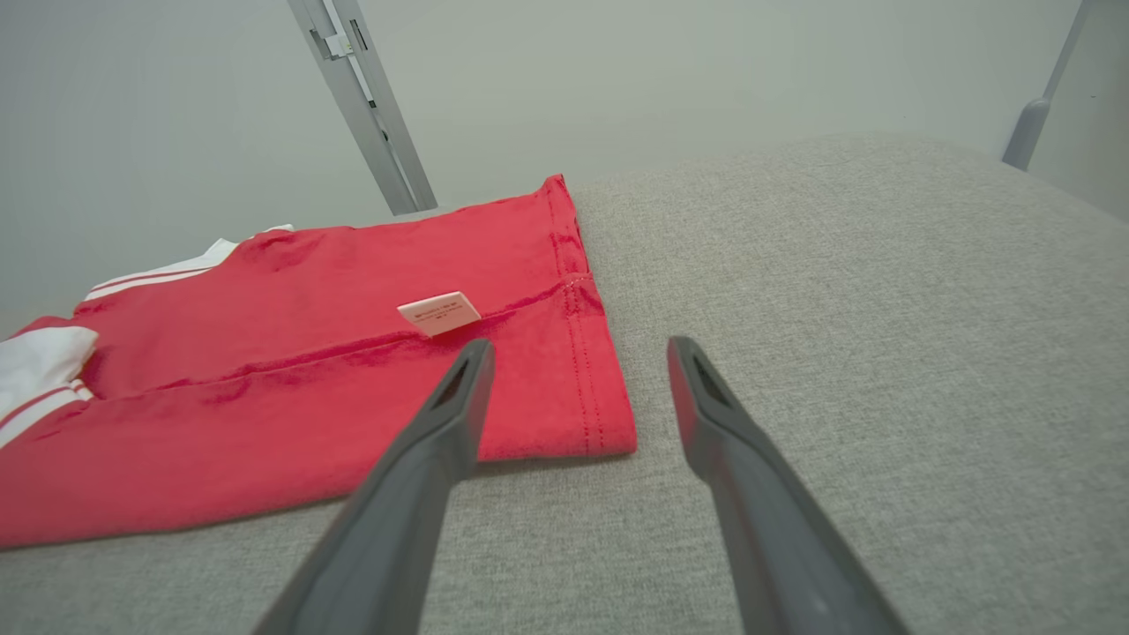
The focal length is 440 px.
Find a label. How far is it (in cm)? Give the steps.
Pixel: (438, 313)
Endpoints: (410, 323), (473, 305)
Size in pixels = sqrt((473 - 410)^2 + (323 - 305)^2) = 66 px
Real size: about 2.9 cm
Depth = focal length * real size / size in pixels = 440 * 2.9 / 66 = 19.3 cm
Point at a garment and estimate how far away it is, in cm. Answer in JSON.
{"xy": [308, 352], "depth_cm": 21.9}
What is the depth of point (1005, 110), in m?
0.623
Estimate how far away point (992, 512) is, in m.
0.128
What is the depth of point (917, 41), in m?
0.566
